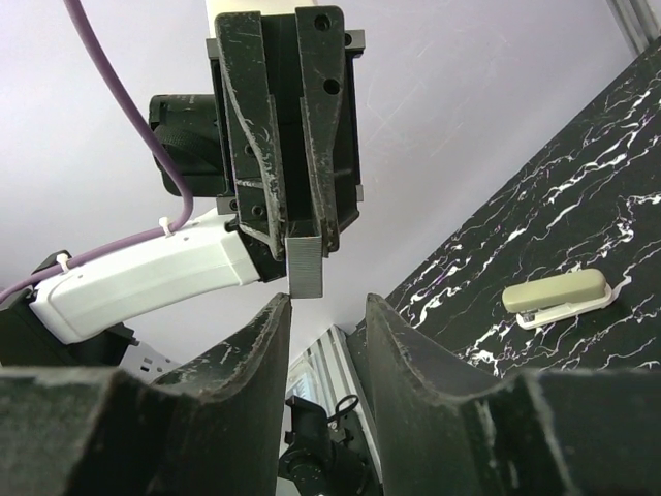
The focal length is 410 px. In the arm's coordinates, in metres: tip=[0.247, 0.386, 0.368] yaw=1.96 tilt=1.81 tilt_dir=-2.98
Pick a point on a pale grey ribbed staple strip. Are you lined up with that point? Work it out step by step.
Pale grey ribbed staple strip: at (306, 271)
Spot straight below the gripper: (329, 305)
Gap right in the image ≈ 0.004 m
Gap up in the image ≈ -0.001 m
Image right, in the arm's axes = (cos(yaw), sin(yaw)) = (cos(1.96), sin(1.96)) = (-0.379, 0.925)
Image up, in the arm's axes = (-sin(yaw), cos(yaw)) = (-0.925, -0.379)
Move = gap right × image right + gap up × image up = 0.004 × (-0.379, 0.925) + (-0.001) × (-0.925, -0.379) = (-0.001, 0.004) m
Goal = tip + move = (0.247, 0.386) + (-0.001, 0.004) = (0.246, 0.390) m
Length of the move = √((-0.001)² + 0.004²) = 0.004 m
Lined up (within 0.02 m)? 0.004 < 0.02, so yes
